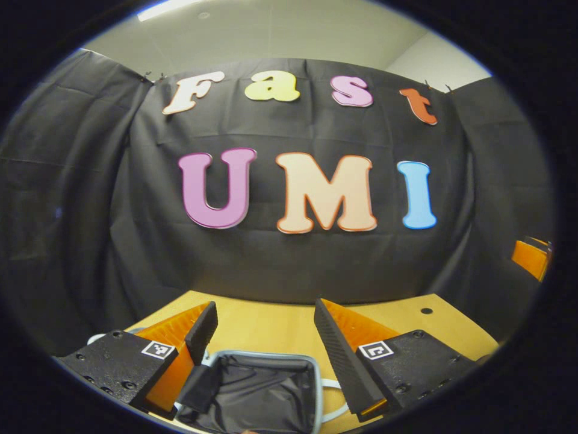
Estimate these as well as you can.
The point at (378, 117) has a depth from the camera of 64.1 cm.
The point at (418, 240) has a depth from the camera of 62.7 cm.
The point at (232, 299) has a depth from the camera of 68.4 cm.
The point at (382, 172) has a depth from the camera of 65.0 cm.
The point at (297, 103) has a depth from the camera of 65.0 cm.
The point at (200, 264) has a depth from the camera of 68.9 cm.
